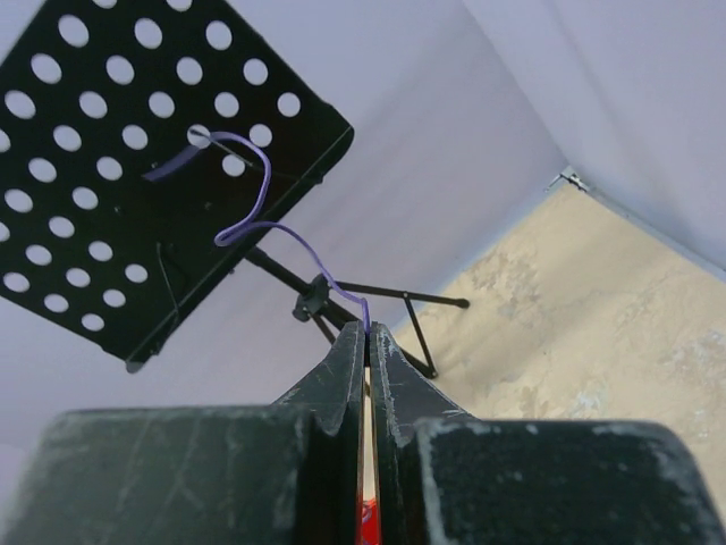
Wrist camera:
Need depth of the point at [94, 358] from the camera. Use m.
0.866 m
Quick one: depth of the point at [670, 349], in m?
0.548 m
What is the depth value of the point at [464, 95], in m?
0.739 m
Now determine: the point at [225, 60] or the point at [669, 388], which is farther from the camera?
the point at [669, 388]
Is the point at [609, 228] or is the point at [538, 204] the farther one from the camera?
the point at [538, 204]
